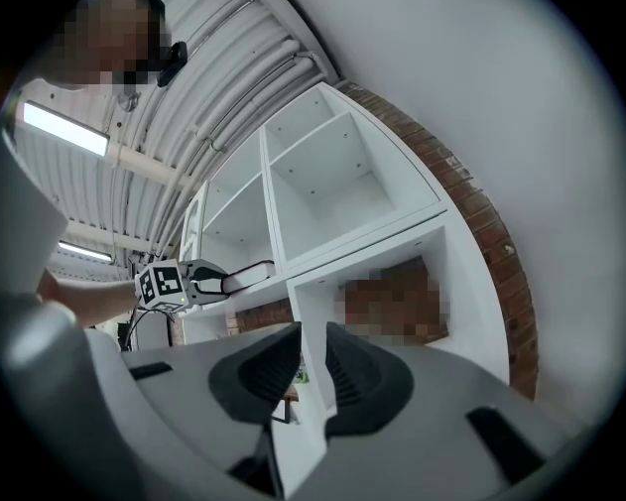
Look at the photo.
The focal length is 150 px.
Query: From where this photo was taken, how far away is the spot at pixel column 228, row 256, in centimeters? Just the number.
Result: 62.6
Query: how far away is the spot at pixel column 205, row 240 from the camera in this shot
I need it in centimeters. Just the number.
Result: 55.2
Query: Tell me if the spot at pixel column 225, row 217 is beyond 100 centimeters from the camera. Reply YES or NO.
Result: NO.
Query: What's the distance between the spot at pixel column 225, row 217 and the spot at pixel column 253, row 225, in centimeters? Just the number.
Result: 12.7
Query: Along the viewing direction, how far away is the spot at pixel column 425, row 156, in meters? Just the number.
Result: 0.443
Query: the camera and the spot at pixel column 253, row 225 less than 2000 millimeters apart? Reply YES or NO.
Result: YES.
